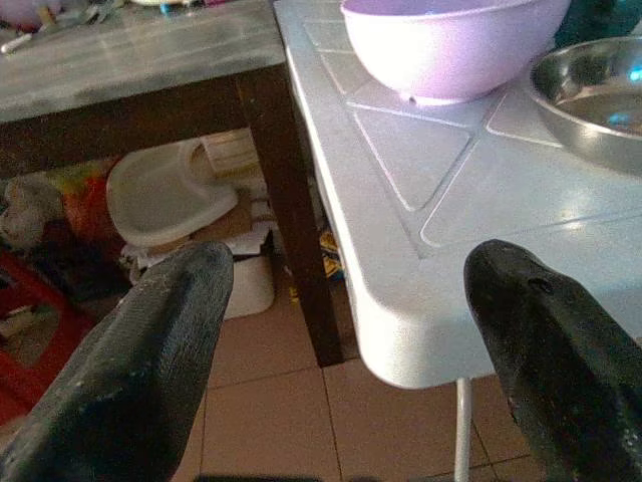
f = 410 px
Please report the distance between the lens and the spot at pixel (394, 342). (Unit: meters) 0.147
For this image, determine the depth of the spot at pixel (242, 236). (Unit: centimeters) 87.6
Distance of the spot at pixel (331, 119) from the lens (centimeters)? 27.8
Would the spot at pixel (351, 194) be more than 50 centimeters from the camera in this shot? No.
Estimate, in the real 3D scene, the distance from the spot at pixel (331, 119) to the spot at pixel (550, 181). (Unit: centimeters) 14.5
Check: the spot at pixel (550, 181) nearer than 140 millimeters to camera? No.
